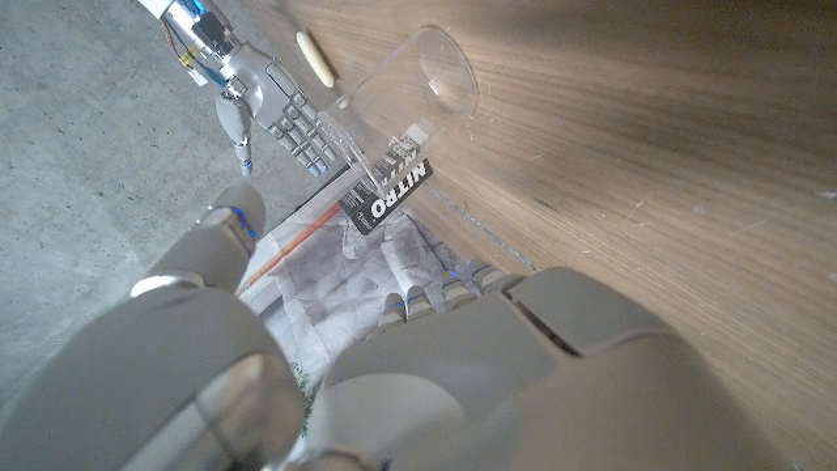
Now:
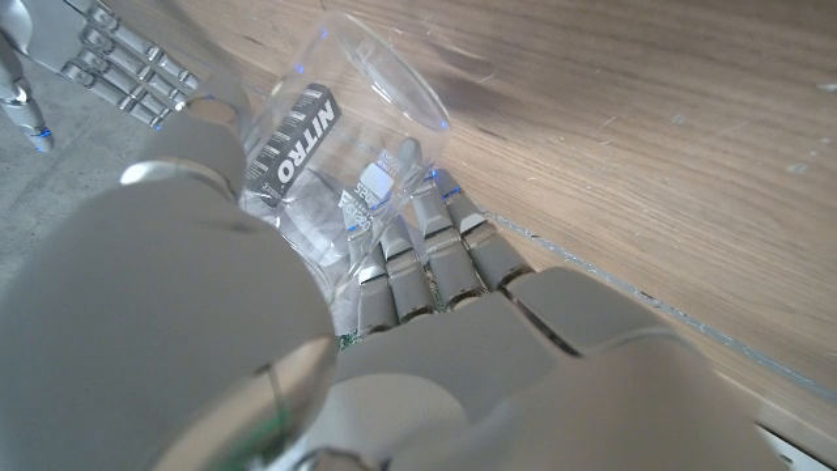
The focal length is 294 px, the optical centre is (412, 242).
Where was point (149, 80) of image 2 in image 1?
[313, 137]
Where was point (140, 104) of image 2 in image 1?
[303, 152]
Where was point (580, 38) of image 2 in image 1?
[598, 133]
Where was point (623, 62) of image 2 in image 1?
[636, 154]
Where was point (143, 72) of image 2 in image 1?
[310, 132]
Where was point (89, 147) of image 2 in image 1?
[269, 177]
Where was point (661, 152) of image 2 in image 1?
[695, 241]
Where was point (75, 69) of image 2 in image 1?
[275, 128]
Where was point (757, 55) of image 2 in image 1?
[746, 160]
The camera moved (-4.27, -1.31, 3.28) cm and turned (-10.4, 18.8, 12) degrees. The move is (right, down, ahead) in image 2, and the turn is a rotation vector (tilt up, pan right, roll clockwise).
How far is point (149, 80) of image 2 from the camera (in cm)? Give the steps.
Match in image 1: (313, 137)
Lens distortion: small, but non-square pixels can throw off triangulation
Depth by eye ≈ 35.3 cm
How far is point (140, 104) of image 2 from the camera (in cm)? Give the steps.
Match in image 1: (303, 152)
Lens distortion: small, but non-square pixels can throw off triangulation
Depth by eye ≈ 36.1 cm
